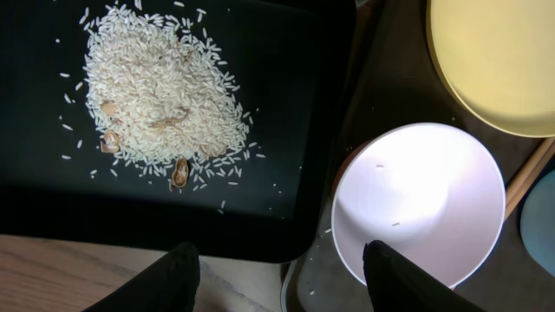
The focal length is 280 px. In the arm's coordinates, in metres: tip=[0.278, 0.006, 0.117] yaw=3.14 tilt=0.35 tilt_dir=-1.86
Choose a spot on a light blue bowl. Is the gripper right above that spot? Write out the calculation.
Light blue bowl: pixel (538, 211)
Going straight down, the gripper lands at: (261, 181)
Offset right in the image ≈ 0.222 m
Offset up in the image ≈ -0.023 m
Image right, in the arm's axes = (cos(yaw), sin(yaw)) = (cos(3.14), sin(3.14)) = (-1.000, 0.002)
Image up, in the arm's axes = (-sin(yaw), cos(yaw)) = (-0.002, -1.000)
Move = offset right × image right + offset up × image up = 0.222 × (-1.000, 0.002) + (-0.023) × (-0.002, -1.000) = (-0.222, 0.023) m
New position = tip + move = (0.278, 0.006) + (-0.222, 0.023) = (0.056, 0.029) m
Length of the move = √((-0.222)² + 0.023²) = 0.223 m
Lined up (within 0.02 m)? 0.223 ≥ 0.02, so no
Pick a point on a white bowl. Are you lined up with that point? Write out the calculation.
White bowl: pixel (419, 198)
Going straight down, the gripper lands at: (261, 181)
Offset right in the image ≈ 0.129 m
Offset up in the image ≈ -0.014 m
Image right, in the arm's axes = (cos(yaw), sin(yaw)) = (cos(3.14), sin(3.14)) = (-1.000, 0.002)
Image up, in the arm's axes = (-sin(yaw), cos(yaw)) = (-0.002, -1.000)
Move = offset right × image right + offset up × image up = 0.129 × (-1.000, 0.002) + (-0.014) × (-0.002, -1.000) = (-0.129, 0.014) m
New position = tip + move = (0.278, 0.006) + (-0.129, 0.014) = (0.149, 0.020) m
Length of the move = √((-0.129)² + 0.014²) = 0.130 m
Lined up (within 0.02 m)? 0.130 ≥ 0.02, so no
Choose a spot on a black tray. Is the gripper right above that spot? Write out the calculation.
Black tray: pixel (282, 39)
Going straight down, the gripper lands at: (261, 181)
Offset right in the image ≈ 0.015 m
Offset up in the image ≈ 0.106 m
Image right, in the arm's axes = (cos(yaw), sin(yaw)) = (cos(3.14), sin(3.14)) = (-1.000, 0.002)
Image up, in the arm's axes = (-sin(yaw), cos(yaw)) = (-0.002, -1.000)
Move = offset right × image right + offset up × image up = 0.015 × (-1.000, 0.002) + 0.106 × (-0.002, -1.000) = (-0.015, -0.106) m
New position = tip + move = (0.278, 0.006) + (-0.015, -0.106) = (0.263, -0.100) m
Length of the move = √((-0.015)² + (-0.106)²) = 0.107 m
Lined up (within 0.02 m)? 0.107 ≥ 0.02, so no
